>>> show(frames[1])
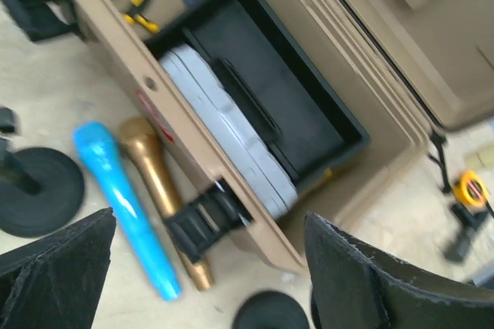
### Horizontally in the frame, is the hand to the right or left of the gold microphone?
right

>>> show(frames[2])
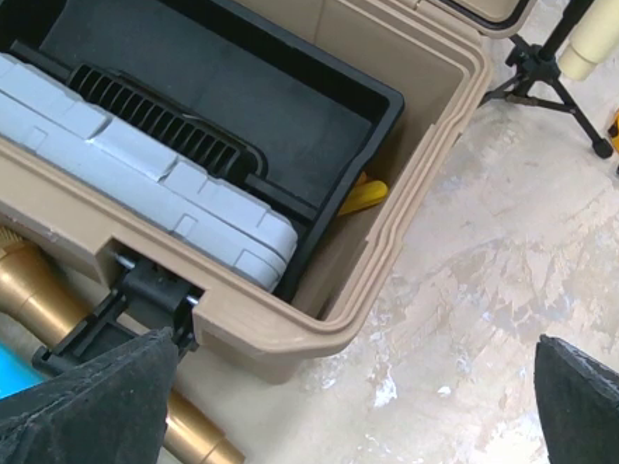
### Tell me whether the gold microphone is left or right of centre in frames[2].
left

